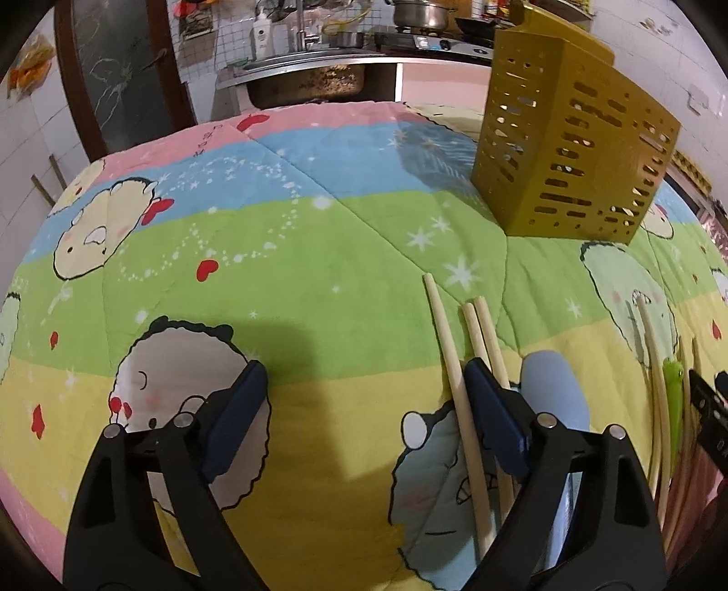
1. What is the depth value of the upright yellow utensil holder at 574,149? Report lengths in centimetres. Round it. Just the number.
11
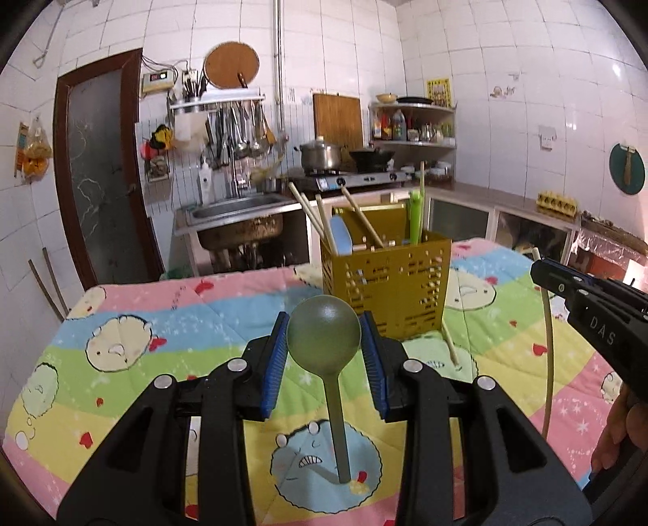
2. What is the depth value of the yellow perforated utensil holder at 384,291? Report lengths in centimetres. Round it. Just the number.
28
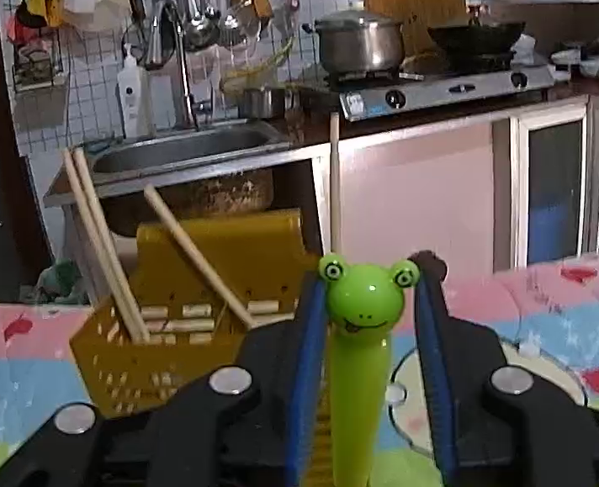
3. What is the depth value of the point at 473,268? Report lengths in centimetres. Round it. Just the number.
153
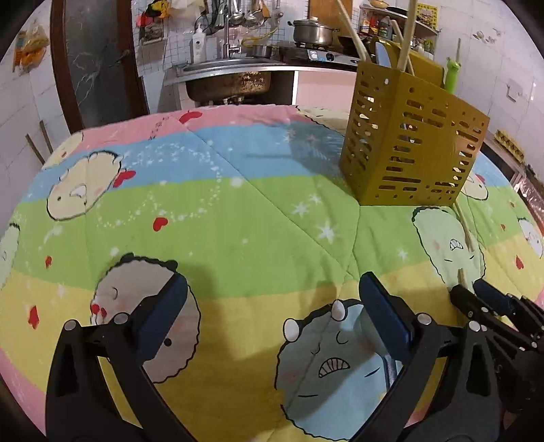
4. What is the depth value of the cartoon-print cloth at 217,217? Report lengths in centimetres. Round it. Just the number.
17
